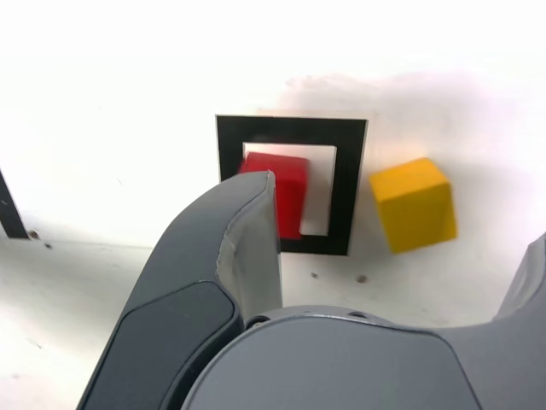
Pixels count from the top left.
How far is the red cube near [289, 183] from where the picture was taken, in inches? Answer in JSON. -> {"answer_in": 7.5}
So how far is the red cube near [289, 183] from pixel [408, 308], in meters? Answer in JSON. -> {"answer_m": 0.170}
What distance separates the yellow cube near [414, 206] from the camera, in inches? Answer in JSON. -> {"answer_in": 7.6}
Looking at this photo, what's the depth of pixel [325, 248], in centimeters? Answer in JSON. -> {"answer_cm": 25.8}
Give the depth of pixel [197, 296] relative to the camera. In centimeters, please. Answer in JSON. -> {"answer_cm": 7.2}
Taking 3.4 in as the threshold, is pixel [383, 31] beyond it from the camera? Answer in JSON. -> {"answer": true}
